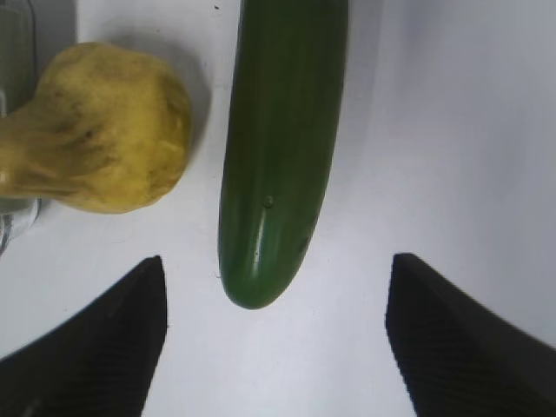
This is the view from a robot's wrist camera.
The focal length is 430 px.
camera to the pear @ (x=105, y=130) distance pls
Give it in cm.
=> It's about 15.9 centimetres away.
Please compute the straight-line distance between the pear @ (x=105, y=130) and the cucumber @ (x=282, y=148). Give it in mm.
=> Looks like 68 millimetres.
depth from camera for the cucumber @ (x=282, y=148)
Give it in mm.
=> 176 millimetres, roughly.
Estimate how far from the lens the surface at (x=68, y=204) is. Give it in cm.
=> Roughly 17.3 centimetres from the viewpoint.
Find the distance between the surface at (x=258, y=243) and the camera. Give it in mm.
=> Its depth is about 183 millimetres.
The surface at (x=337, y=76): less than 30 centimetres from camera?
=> yes
